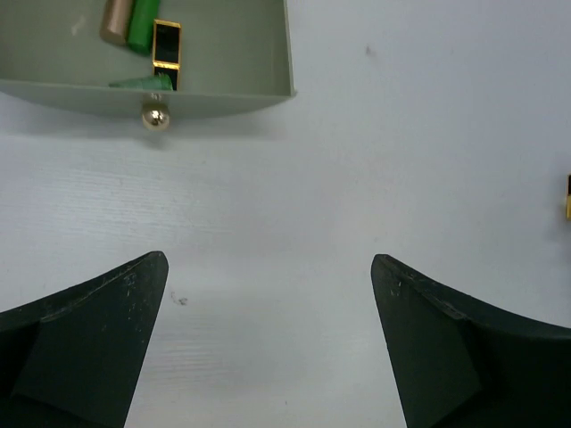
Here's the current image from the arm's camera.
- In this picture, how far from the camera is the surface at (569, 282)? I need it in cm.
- 51.3 centimetres
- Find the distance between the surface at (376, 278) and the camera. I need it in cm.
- 14.3 centimetres
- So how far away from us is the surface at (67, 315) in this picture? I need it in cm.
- 8.2 centimetres
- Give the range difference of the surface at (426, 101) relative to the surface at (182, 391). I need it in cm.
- 13.4 centimetres
